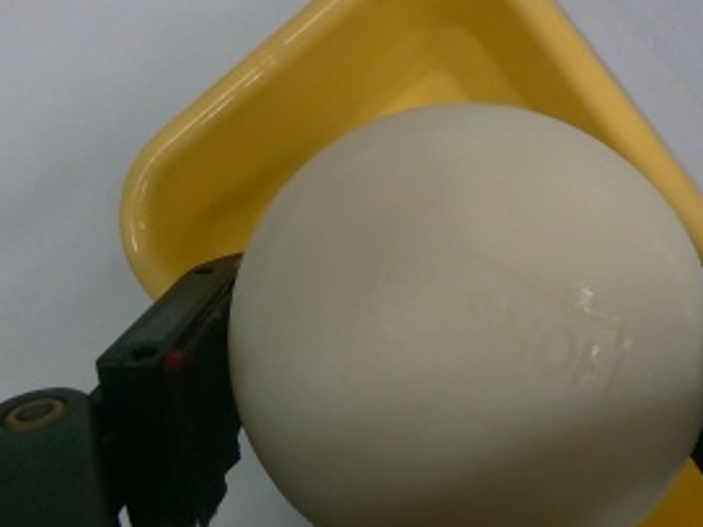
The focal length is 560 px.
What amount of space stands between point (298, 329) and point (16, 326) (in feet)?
0.406

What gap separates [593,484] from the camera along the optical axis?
0.218 feet

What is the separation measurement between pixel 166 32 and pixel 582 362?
0.435ft

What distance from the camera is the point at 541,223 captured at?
6.7 centimetres

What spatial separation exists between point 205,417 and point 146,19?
0.115 m

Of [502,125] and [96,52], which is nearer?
[502,125]

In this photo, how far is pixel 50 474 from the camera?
59mm

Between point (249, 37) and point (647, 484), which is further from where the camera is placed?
point (249, 37)

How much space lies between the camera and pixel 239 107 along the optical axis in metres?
0.109

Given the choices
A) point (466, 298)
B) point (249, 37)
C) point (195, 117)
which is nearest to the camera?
point (466, 298)

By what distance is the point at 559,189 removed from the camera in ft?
0.223

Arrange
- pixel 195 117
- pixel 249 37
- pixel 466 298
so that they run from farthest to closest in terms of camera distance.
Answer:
pixel 249 37 > pixel 195 117 > pixel 466 298

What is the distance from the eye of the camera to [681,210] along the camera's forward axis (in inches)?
3.78

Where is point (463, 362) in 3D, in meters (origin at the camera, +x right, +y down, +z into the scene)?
(0.013, 0.012, 0.066)

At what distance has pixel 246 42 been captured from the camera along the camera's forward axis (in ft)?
0.474

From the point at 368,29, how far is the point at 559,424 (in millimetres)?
82

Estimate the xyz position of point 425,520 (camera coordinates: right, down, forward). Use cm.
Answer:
(0.9, 3.2, 6.8)

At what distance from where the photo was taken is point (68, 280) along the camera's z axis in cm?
15.8

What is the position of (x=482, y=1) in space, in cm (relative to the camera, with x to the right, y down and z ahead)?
(2.5, -5.0, 10.6)

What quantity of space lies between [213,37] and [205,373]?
0.101 meters

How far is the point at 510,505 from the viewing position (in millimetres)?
66

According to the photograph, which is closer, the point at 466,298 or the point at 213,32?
the point at 466,298

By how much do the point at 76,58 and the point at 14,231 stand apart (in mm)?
50
